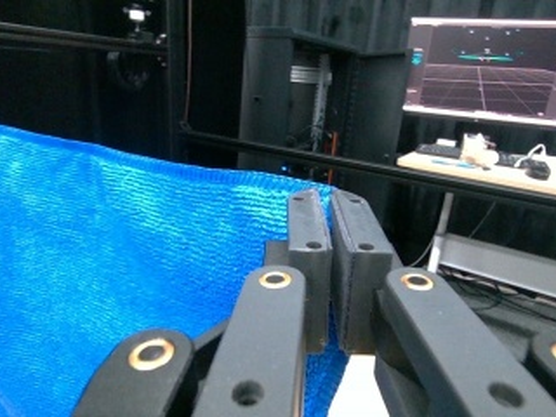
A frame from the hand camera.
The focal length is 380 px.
Input: what is distance of the spot at pixel (108, 35) to the camera
Output: approximately 1.32 metres
Input: Would the spot at pixel (357, 178) be more than 0.9 metres from the camera in this shot? Answer yes or no.
Output: yes
Input: How far is the spot at pixel (497, 75) from where the picture was taken?
Output: approximately 1.34 metres
Input: I'd like to know the distance between the spot at pixel (497, 75) and the spot at pixel (108, 35).
Output: approximately 1.39 metres
